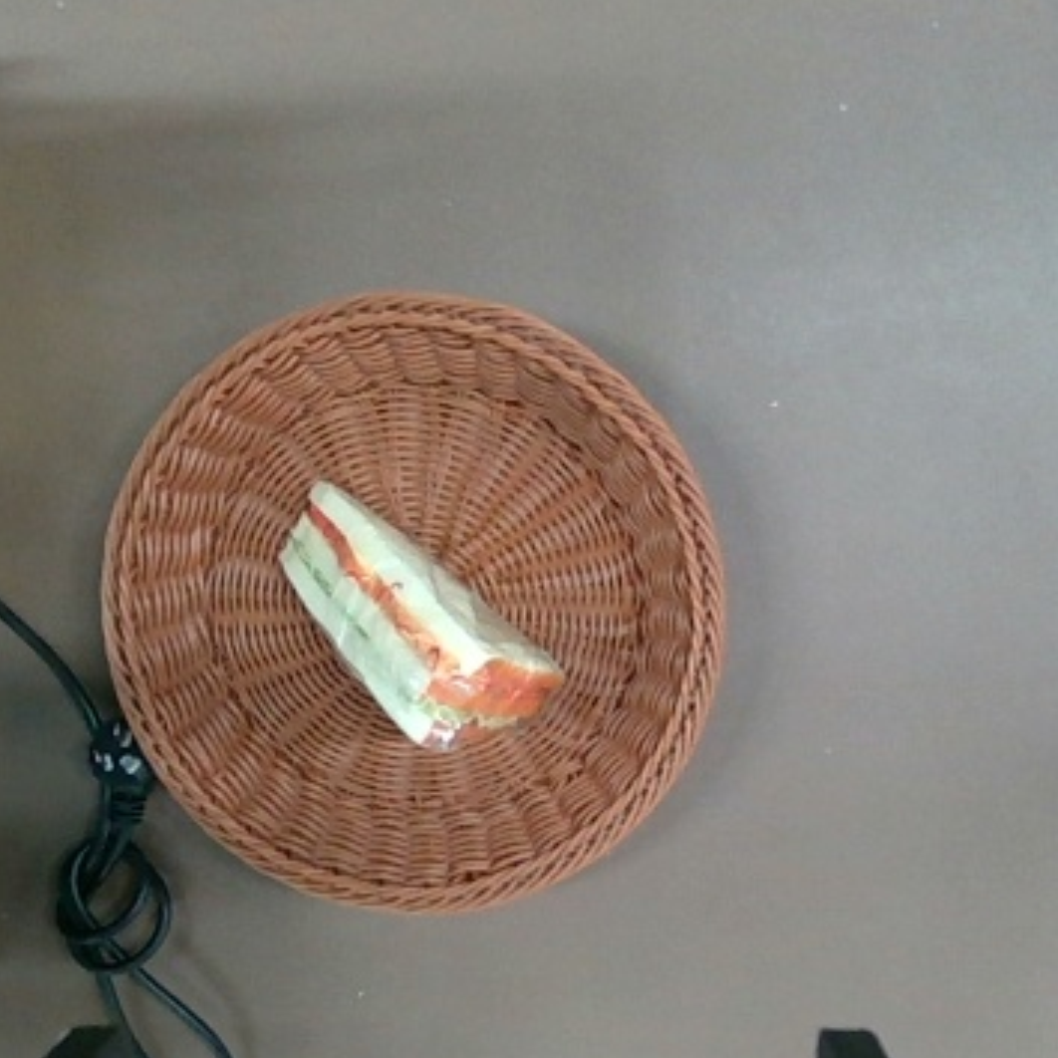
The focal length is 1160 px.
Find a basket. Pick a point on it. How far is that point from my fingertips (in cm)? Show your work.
Where the fingertips would meet: pixel (483, 1047), depth ≈ 16.3 cm
Basket: pixel (593, 422), depth ≈ 54.1 cm
Forward = object depth - fingertip depth = 54.1 - 16.3 = 37.8 cm
Right of the fingertips ≈ 2.3 cm
Down from the fingertips ≈ -17.0 cm
Total distance = √(forward² + right² + down²) = √(37.8² + 2.3² + (-17.0)²) = 41.5 cm
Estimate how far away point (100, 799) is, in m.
0.620
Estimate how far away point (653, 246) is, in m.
0.563
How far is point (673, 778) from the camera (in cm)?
55.5
